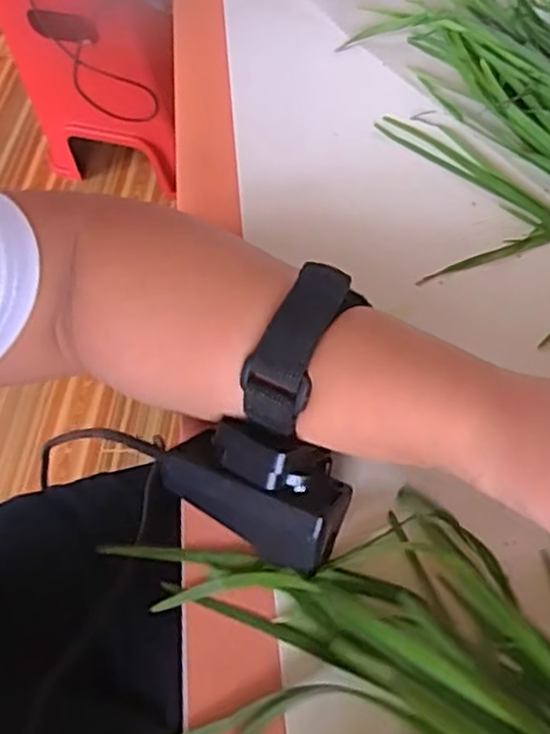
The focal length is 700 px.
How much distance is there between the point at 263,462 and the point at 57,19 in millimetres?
1002

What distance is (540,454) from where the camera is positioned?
0.215 m

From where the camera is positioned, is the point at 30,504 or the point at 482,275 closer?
the point at 482,275

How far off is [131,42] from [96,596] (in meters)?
0.859

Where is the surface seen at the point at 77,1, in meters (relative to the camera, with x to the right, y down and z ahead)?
(-0.289, -0.538, 0.980)

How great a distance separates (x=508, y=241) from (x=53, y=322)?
8.63 inches

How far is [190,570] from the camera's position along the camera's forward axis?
12.10 inches

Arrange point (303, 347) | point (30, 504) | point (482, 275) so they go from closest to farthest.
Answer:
point (303, 347)
point (482, 275)
point (30, 504)

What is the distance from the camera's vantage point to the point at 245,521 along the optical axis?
284 millimetres

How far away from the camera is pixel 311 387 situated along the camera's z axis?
26.4cm

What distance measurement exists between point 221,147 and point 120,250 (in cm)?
14.7

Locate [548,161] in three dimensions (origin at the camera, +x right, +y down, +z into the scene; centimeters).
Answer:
(14.8, -11.1, 34.9)

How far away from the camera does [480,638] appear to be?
0.833 ft

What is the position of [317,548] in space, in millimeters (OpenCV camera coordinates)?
(18, 63, 279)

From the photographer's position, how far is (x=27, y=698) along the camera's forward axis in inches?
14.46

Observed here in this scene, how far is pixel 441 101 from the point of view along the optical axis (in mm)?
392

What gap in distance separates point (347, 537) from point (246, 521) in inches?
1.74

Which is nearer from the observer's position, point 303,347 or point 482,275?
point 303,347

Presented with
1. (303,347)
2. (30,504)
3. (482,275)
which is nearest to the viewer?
(303,347)

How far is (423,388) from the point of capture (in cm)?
24.2

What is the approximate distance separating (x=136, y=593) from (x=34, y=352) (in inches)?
6.99

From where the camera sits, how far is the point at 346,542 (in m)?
0.301
